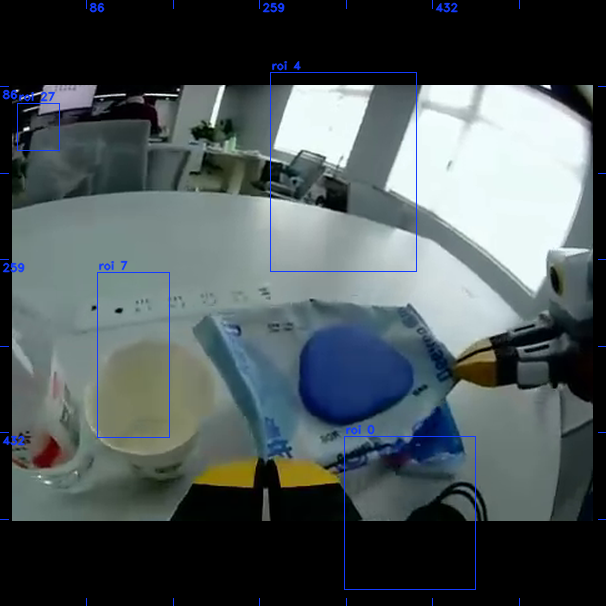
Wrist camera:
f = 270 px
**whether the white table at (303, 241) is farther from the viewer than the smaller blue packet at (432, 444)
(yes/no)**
Yes.

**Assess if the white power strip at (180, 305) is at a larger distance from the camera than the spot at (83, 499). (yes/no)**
Yes.

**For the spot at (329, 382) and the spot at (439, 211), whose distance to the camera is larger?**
The spot at (439, 211).

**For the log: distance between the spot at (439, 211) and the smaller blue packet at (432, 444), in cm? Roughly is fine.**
236cm.

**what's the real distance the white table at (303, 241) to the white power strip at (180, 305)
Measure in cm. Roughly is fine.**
31cm.

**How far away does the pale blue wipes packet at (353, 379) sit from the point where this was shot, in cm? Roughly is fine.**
16cm.

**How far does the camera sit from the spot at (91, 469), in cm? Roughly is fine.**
12cm.

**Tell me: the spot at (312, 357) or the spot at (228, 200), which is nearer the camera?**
The spot at (312, 357).

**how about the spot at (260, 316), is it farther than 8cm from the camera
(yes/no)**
Yes.

